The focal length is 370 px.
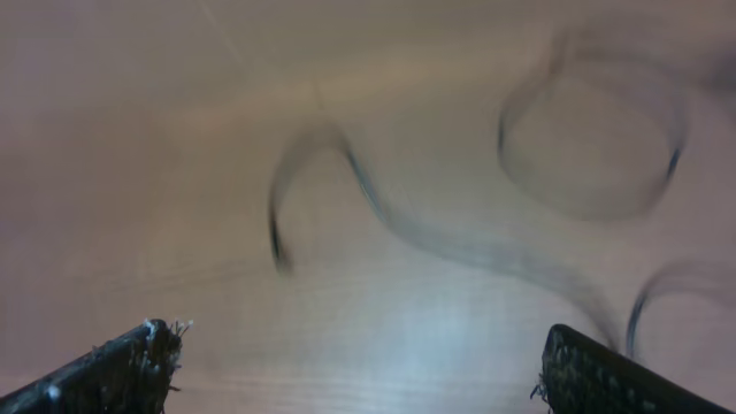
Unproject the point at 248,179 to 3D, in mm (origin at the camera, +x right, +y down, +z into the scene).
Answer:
(-131, -29, 421)

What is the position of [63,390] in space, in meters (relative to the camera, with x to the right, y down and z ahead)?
(-0.049, 0.030, 0.060)

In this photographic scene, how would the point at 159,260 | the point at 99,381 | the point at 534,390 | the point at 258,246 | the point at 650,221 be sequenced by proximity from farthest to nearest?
the point at 159,260 > the point at 258,246 > the point at 650,221 > the point at 534,390 > the point at 99,381

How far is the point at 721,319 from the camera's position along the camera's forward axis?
265mm

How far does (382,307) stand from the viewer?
328 millimetres

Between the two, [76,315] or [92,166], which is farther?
[92,166]

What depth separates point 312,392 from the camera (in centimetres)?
31.5

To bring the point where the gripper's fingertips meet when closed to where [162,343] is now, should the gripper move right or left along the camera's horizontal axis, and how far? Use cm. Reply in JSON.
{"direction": "left", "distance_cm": 4.8}

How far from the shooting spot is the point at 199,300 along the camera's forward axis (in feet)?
1.236

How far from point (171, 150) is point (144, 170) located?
0.143ft

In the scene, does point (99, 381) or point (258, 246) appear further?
point (258, 246)

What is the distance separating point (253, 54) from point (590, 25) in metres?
0.406

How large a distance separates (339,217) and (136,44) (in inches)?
14.77

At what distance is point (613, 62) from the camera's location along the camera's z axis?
1.203 feet

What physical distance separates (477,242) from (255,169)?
0.254m

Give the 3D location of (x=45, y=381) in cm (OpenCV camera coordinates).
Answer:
(-5.3, 2.9, 6.2)

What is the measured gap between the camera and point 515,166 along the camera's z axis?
0.350 metres

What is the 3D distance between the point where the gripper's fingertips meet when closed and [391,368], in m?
0.235

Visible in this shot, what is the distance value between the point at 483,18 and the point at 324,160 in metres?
0.248

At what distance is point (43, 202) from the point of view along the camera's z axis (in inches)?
19.42

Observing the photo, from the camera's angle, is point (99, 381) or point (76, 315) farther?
point (76, 315)

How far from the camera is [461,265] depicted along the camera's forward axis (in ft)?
1.070

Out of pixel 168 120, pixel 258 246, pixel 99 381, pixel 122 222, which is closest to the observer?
pixel 99 381

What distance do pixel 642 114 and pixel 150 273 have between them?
51.8 centimetres

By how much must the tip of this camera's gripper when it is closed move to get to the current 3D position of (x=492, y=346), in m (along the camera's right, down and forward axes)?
(0.102, 0.077, 0.200)

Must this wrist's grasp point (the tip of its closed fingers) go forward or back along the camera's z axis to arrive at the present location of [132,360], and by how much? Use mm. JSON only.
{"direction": "back", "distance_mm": 18}

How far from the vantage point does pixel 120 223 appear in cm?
44.5
